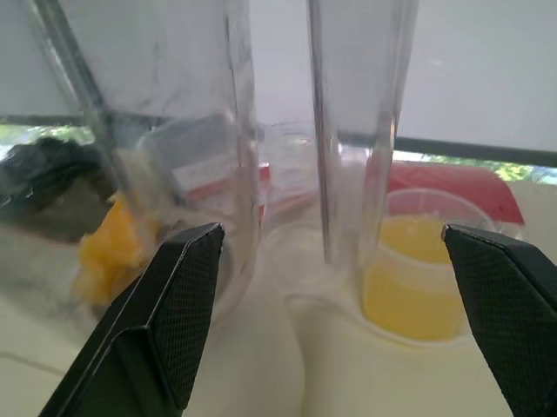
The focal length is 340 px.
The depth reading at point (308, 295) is 31.0 centimetres.
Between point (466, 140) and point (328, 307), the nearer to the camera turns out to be point (328, 307).
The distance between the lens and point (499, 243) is 7.7 centimetres.
